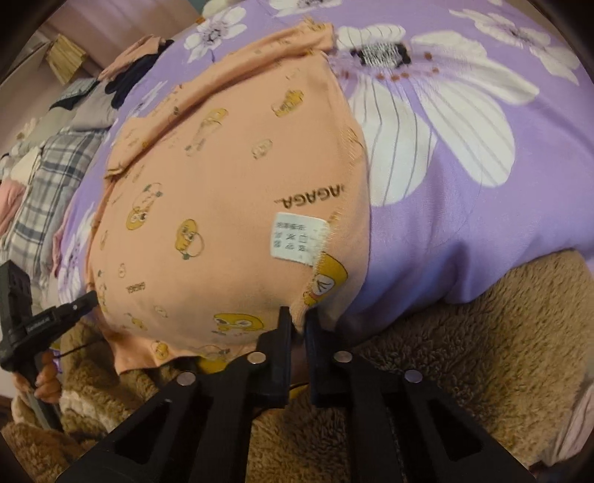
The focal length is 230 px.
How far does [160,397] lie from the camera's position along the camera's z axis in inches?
2.14

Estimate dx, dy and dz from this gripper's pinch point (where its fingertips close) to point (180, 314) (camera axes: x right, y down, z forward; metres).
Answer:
(-0.078, 0.003, 0.005)

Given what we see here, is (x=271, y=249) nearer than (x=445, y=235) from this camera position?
No

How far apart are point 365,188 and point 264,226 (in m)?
0.048

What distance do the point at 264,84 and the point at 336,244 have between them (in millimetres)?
155

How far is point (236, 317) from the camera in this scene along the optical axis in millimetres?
118

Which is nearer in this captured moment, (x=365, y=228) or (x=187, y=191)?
(x=365, y=228)

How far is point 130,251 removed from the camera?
0.510ft

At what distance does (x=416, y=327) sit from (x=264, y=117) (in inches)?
6.06

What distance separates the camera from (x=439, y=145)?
0.081 m

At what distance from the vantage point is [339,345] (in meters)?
0.085

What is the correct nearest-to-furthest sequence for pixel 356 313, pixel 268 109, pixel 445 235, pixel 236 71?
pixel 445 235
pixel 356 313
pixel 268 109
pixel 236 71

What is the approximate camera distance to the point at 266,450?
107 mm

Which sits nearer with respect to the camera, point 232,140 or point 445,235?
point 445,235

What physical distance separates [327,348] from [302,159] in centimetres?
8.6

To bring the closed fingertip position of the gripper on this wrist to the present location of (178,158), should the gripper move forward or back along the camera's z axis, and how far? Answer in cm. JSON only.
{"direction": "forward", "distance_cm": 3.4}

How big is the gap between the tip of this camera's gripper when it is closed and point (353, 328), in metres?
0.035

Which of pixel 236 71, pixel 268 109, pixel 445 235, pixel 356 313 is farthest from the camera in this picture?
pixel 236 71

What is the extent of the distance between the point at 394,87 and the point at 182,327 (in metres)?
0.208

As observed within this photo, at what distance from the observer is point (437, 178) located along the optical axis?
0.079 metres

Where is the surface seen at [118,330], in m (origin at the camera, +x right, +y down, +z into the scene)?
(-0.192, 0.081, 0.183)

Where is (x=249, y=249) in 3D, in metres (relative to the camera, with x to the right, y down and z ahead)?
(-0.022, -0.003, 0.107)

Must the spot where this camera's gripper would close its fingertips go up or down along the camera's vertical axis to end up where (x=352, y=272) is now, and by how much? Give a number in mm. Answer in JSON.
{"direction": "up", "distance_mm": 30}

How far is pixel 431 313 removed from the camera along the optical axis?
9.8 centimetres

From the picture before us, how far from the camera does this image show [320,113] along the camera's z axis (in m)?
0.110

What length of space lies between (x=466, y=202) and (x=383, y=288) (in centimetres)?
5.1

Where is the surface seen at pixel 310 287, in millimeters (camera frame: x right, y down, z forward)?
(6, 13, 92)
